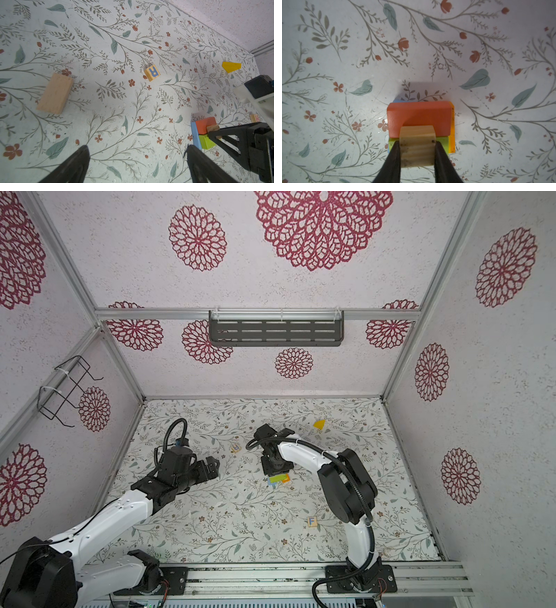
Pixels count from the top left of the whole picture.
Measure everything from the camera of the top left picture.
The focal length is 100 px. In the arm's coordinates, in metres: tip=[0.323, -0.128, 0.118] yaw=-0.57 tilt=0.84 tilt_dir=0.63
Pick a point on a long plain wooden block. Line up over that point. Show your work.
Long plain wooden block: at (55, 93)
Where the gripper would land: (114, 139)
Offset right in the picture: about -0.100 m
Offset up in the picture: about 0.068 m
Picture right, in the arm's axes = (cos(yaw), sin(yaw)) = (cos(-0.57), sin(-0.57)) = (0.842, -0.540)
Picture up, in the arm's axes = (-sin(yaw), cos(yaw)) = (0.540, 0.842)
Move = offset right * picture right + offset up * picture up = -0.100 * (0.842, -0.540) + 0.068 * (0.540, 0.842) = (-0.047, 0.111) m
Target = tip + move = (0.323, -0.128) + (-0.047, 0.111) = (0.276, -0.017) m
Length of the move = sqrt((-0.047)^2 + 0.111^2) = 0.121 m
Lined up before moving (within 0.02 m)? 0.121 >= 0.02, so no
